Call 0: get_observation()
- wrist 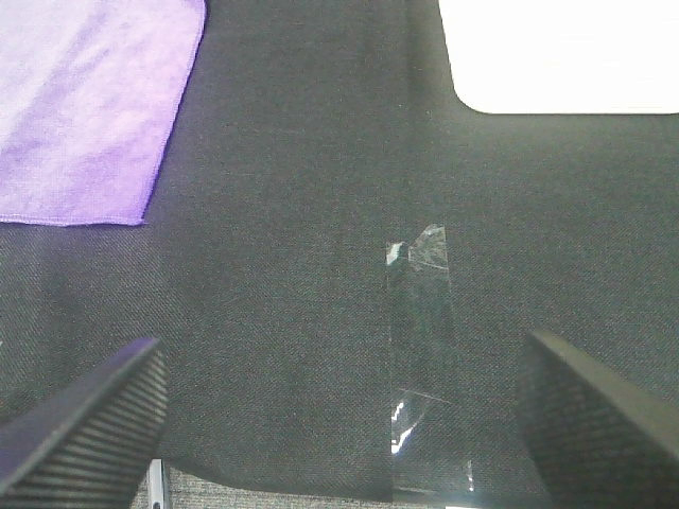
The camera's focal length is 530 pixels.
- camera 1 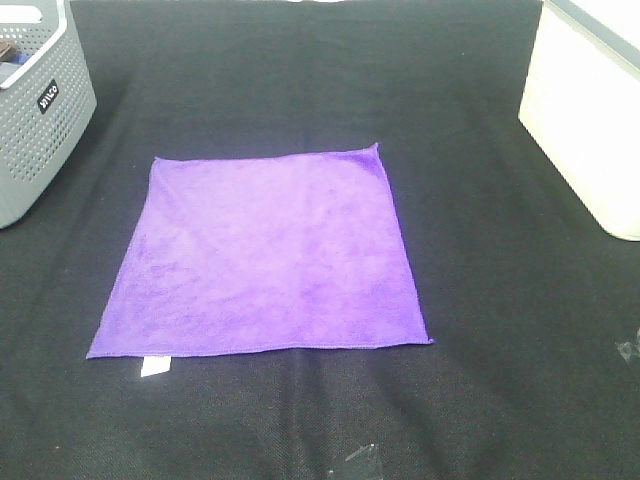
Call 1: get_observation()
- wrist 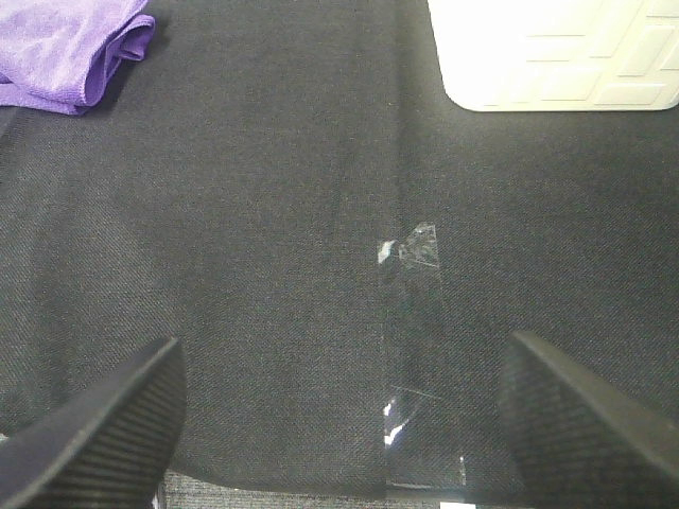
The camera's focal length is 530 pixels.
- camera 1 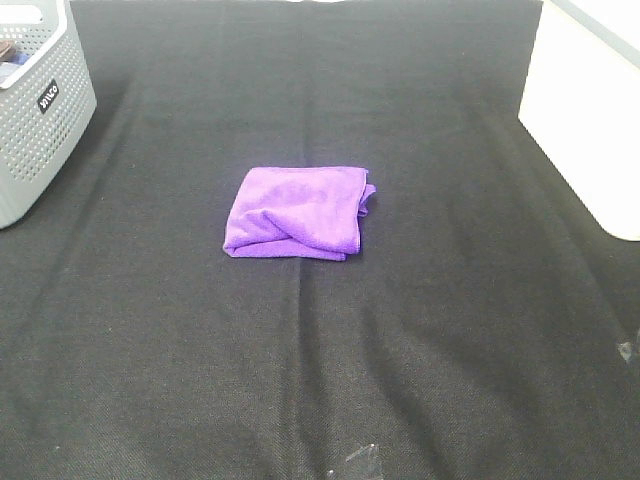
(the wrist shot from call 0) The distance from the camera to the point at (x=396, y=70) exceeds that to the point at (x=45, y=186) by 3.6 inches.
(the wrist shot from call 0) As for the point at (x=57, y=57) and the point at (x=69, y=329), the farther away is the point at (x=57, y=57).
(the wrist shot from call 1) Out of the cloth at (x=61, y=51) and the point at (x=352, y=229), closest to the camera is the point at (x=352, y=229).
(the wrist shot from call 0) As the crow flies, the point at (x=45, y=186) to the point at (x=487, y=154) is 13.7 inches.
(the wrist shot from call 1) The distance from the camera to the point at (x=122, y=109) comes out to 18.6 inches.
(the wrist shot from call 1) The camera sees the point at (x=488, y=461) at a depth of 12.1 inches.
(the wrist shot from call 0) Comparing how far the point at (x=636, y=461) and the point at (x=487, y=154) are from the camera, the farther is the point at (x=487, y=154).
